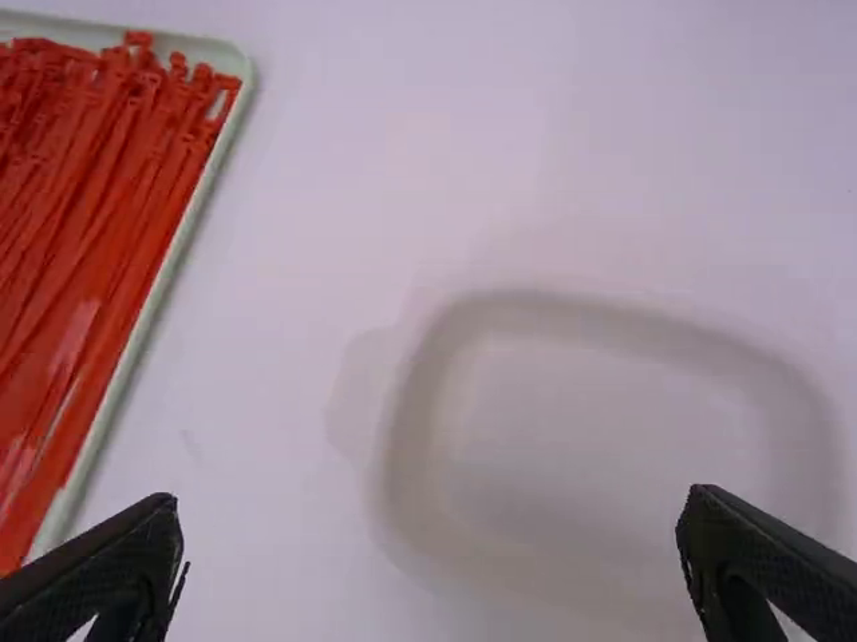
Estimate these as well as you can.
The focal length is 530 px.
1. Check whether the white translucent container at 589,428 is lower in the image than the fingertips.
no
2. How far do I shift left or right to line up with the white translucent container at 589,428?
right 7.7cm
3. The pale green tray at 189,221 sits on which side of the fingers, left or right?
left
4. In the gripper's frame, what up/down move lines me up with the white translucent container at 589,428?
down 8.4cm
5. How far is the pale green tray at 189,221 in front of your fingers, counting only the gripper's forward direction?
23.7cm
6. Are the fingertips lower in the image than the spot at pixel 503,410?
yes
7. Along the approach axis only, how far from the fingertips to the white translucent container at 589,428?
14.0cm
